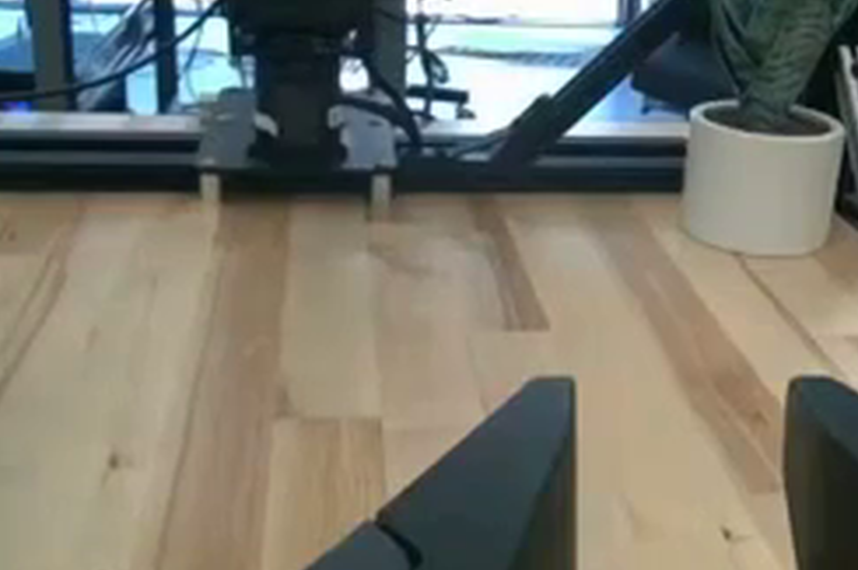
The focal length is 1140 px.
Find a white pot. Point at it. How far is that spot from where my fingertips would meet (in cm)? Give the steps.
Where the fingertips would meet: pixel (690, 437), depth: about 11.0 cm
White pot: pixel (761, 176), depth: about 67.9 cm
Ahead = object depth - fingertip depth = 67.9 - 11.0 = 56.9 cm
Right of the fingertips: about 9.5 cm
Down from the fingertips: about -5.7 cm
Distance = sqrt(ahead^2 + right^2 + down^2) = sqrt(56.9^2 + 9.5^2 + (-5.7)^2) = 58.0 cm
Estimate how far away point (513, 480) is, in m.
0.081
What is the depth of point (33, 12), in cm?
195.6
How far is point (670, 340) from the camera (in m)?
0.573
